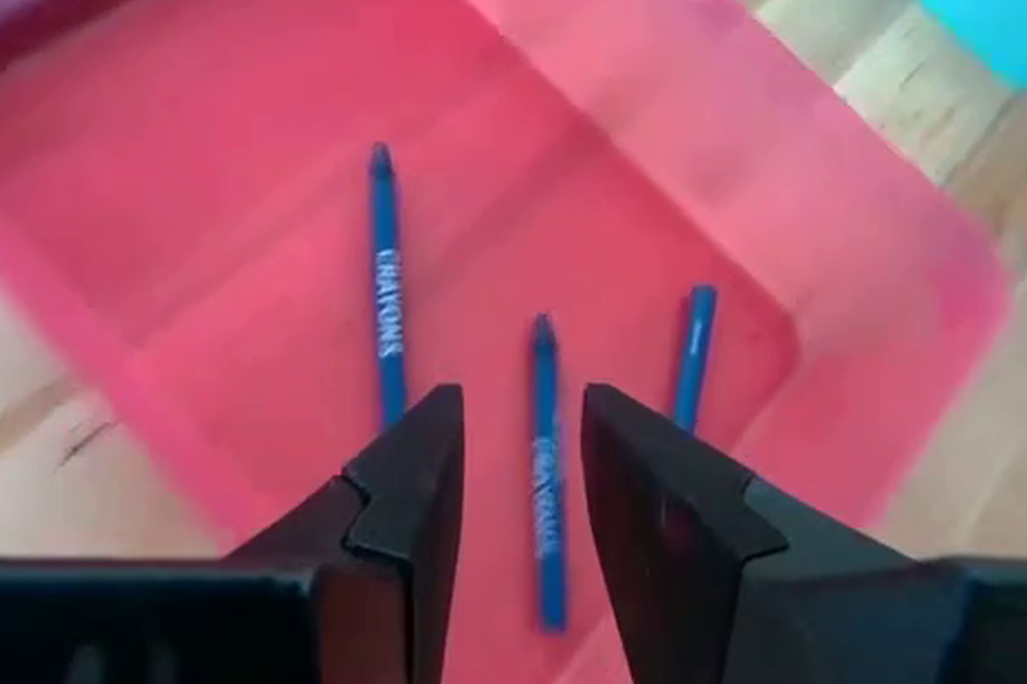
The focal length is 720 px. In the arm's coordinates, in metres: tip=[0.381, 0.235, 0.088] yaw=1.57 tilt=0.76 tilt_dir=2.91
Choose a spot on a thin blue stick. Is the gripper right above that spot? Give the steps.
Thin blue stick: at (700, 298)
Spot straight below the gripper: (432, 495)
Error right in the image ≈ 0.086 m
Error up in the image ≈ 0.064 m
Image right, in the arm's axes = (cos(yaw), sin(yaw)) = (cos(1.57), sin(1.57)) = (0.001, 1.000)
Image up, in the arm's axes = (-sin(yaw), cos(yaw)) = (-1.000, 0.001)
Move = error right × image right + error up × image up = 0.086 × (0.001, 1.000) + 0.064 × (-1.000, 0.001) = (-0.064, 0.086) m
Target = tip + move = (0.381, 0.235) + (-0.064, 0.086) = (0.317, 0.321) m
Distance to move = √((-0.064)² + 0.086²) = 0.107 m
Lined up (within 0.02 m)? 0.107 ≥ 0.02, so no
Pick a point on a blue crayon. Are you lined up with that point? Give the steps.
Blue crayon: at (548, 489)
Spot straight below the gripper: (432, 495)
Error right in the image ≈ 0.033 m
Error up in the image ≈ 0.002 m
Image right, in the arm's axes = (cos(yaw), sin(yaw)) = (cos(1.57), sin(1.57)) = (0.001, 1.000)
Image up, in the arm's axes = (-sin(yaw), cos(yaw)) = (-1.000, 0.001)
Move = error right × image right + error up × image up = 0.033 × (0.001, 1.000) + 0.002 × (-1.000, 0.001) = (-0.002, 0.033) m
Target = tip + move = (0.381, 0.235) + (-0.002, 0.033) = (0.379, 0.268) m
Distance to move = √((-0.002)² + 0.033²) = 0.033 m
Lined up (within 0.02 m)? 0.033 ≥ 0.02, so no
